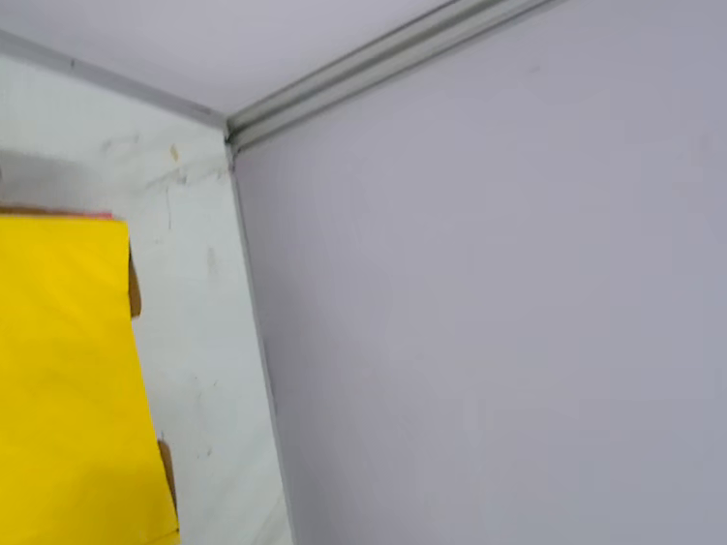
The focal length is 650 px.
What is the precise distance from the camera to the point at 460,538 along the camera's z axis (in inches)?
24.70

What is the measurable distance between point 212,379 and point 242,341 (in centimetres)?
6.3

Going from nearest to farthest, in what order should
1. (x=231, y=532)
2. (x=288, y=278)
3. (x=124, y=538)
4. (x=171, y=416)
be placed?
(x=124, y=538), (x=171, y=416), (x=231, y=532), (x=288, y=278)

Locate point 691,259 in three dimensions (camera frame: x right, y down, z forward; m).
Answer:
(0.238, -0.008, 0.564)

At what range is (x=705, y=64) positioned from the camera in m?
0.56

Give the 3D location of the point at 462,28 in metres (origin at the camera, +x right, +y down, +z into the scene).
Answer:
(0.078, -0.201, 0.615)

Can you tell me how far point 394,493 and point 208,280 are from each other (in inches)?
10.47

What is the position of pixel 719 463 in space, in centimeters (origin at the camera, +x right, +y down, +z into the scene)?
(25.5, 13.4, 55.5)

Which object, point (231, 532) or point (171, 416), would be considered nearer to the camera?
point (171, 416)

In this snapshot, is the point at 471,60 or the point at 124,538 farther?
the point at 471,60

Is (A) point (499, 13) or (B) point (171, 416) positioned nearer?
(B) point (171, 416)

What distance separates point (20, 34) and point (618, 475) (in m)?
0.57

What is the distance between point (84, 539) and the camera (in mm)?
344

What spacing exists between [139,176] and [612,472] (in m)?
0.45

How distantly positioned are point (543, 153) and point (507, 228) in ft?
0.21

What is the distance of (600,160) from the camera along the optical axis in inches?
23.27

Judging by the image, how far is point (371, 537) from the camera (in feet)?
2.17

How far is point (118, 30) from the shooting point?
50.2 cm

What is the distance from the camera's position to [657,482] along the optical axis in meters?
0.57

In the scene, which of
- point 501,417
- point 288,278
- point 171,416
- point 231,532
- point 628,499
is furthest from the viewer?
point 288,278

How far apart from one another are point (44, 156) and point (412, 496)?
0.44 metres

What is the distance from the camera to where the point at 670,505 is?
56.7 cm

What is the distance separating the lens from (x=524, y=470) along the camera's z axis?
608 millimetres
